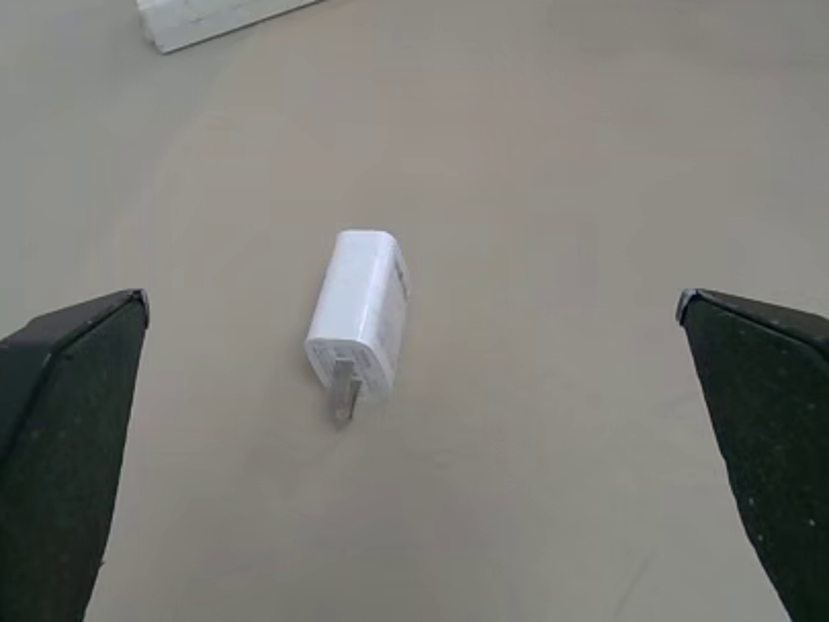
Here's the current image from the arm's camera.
**Question:** So how long's the white charger at (357, 332) in centimetres? A rough figure will do. Say it as you would aloud.
**Answer:** six centimetres

**Question:** What distance is the white charger at (357, 332) from the camera at in centimetres? A rough figure will do. Say it as you would aloud.
**Answer:** twenty-five centimetres

